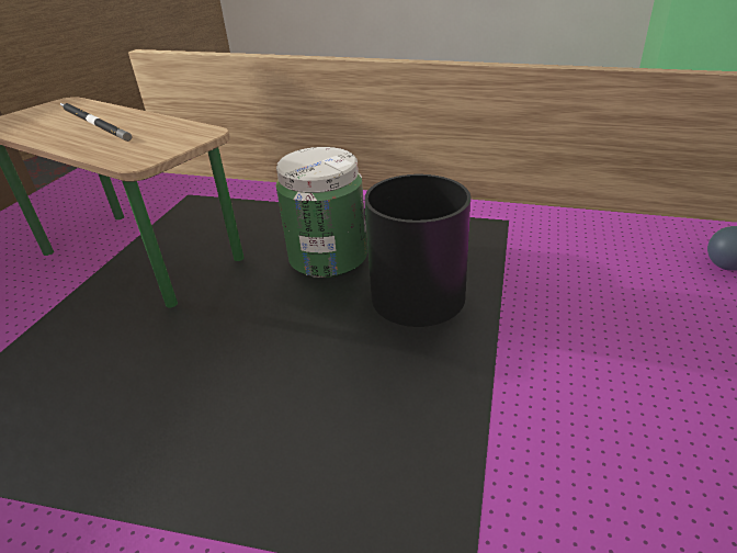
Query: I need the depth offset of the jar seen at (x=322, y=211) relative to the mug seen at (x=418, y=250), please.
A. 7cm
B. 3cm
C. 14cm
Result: A.
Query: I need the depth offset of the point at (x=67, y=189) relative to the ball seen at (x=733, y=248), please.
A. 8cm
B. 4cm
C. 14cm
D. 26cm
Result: D.
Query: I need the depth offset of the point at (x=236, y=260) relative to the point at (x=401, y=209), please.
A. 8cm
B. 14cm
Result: A.
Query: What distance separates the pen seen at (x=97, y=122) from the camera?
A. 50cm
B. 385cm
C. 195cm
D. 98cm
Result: A.
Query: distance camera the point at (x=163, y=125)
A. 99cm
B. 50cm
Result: B.
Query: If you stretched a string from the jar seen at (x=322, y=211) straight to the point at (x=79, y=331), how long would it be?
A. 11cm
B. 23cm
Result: B.
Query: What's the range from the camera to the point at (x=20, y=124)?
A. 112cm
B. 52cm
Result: B.
